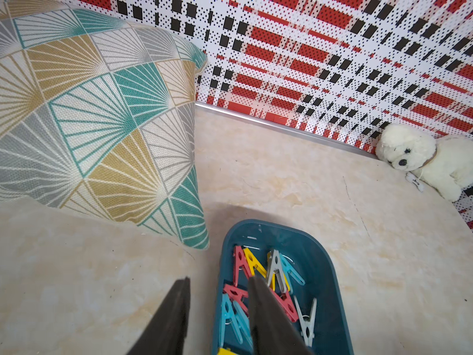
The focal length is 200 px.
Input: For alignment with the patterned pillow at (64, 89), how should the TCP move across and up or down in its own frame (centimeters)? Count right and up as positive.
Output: [-15.2, 7.0]
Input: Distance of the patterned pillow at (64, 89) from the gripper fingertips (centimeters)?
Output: 22.5
